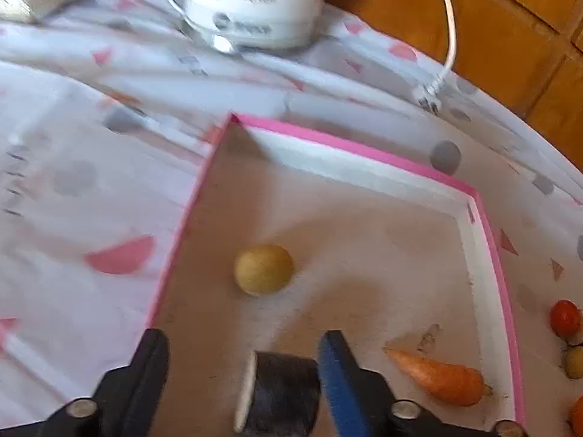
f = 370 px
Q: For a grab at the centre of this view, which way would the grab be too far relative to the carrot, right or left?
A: left
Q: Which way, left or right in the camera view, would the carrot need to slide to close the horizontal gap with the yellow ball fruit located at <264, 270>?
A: left
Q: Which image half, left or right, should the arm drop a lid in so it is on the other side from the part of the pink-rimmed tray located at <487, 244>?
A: left
